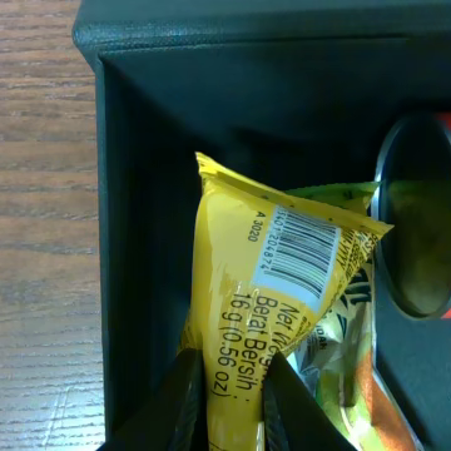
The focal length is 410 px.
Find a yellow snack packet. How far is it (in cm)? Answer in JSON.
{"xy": [285, 244], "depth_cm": 9.5}
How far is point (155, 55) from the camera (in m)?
0.101
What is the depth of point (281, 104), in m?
0.132
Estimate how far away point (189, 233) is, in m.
0.168
